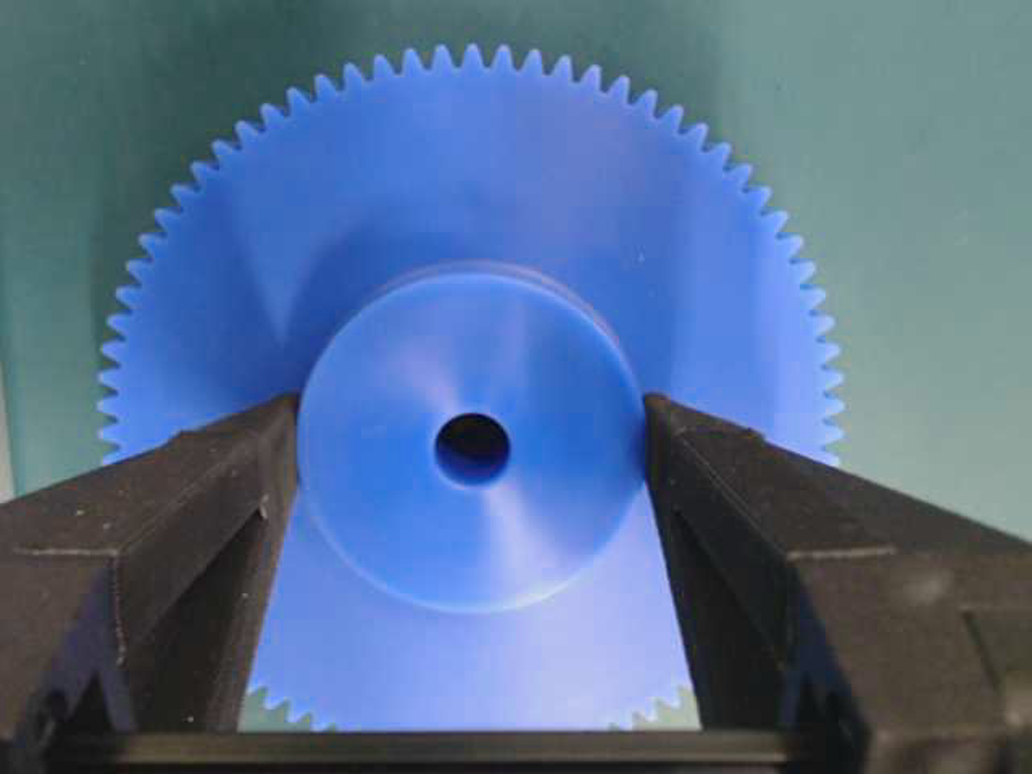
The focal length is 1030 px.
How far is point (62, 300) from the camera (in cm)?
17.1
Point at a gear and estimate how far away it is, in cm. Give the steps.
Position in the image: (478, 253)
Opposite edges: (110, 387), (829, 387)
Size in pixels = 829 - 110 = 719 px
True size ≈ 11.4 cm
Distance from the camera = focal length * true size / size in pixels = 1030 * 11.4 / 719 = 16.3 cm
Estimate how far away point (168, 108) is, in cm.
16.8
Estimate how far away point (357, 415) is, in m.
0.154
